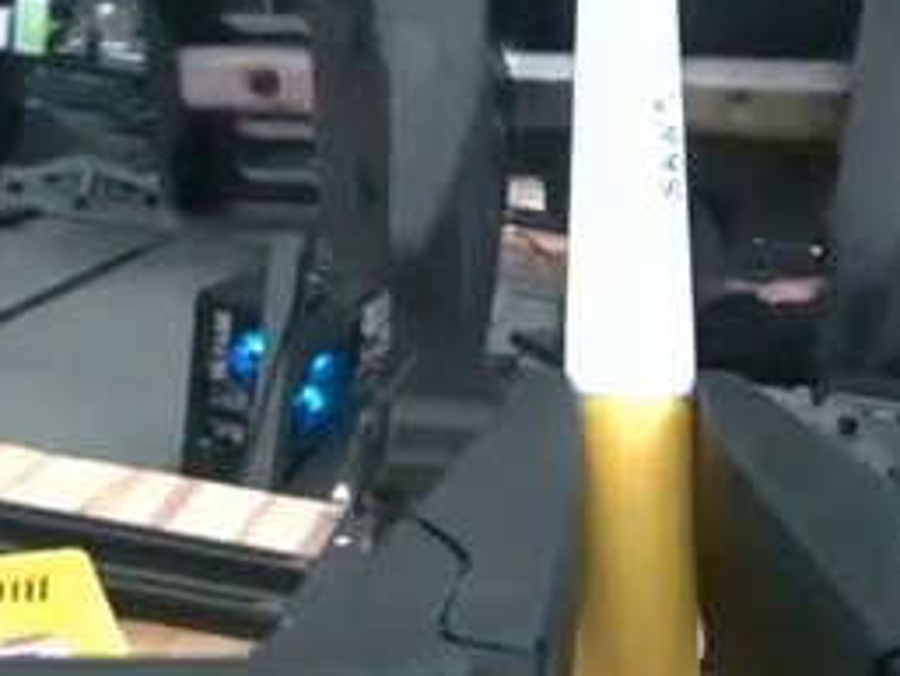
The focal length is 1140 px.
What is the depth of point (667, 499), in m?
0.095
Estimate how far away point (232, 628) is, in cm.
65.1
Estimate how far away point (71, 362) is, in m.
3.378
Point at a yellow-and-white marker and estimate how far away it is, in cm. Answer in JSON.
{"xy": [625, 436], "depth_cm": 9.5}
